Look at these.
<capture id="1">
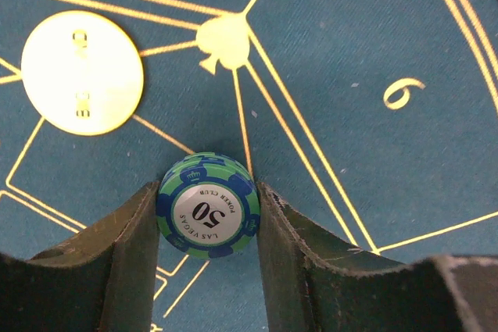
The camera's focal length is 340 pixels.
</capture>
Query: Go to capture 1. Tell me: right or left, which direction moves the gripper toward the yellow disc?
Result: Left.
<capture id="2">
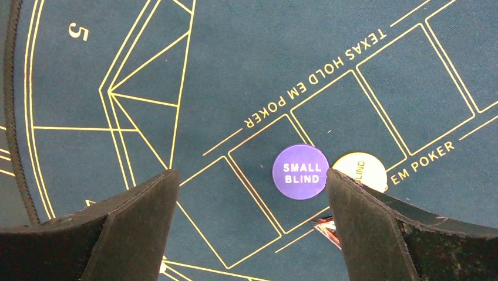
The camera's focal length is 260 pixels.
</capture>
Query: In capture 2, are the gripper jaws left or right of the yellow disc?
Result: Left.
